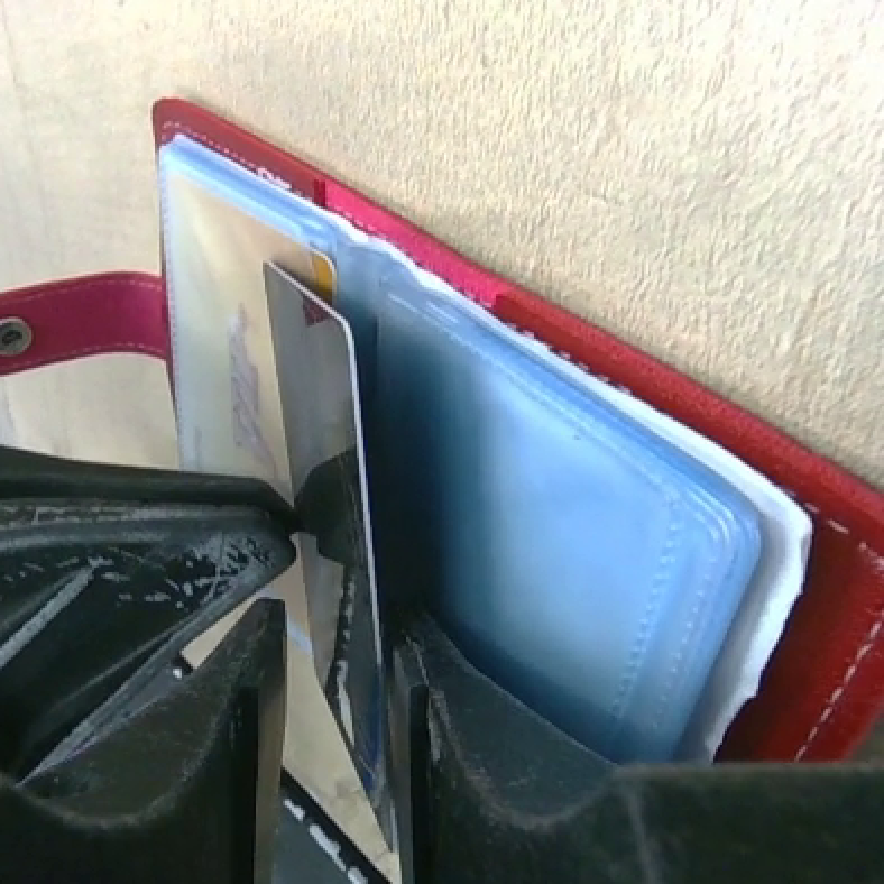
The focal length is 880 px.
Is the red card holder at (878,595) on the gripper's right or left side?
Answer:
Right.
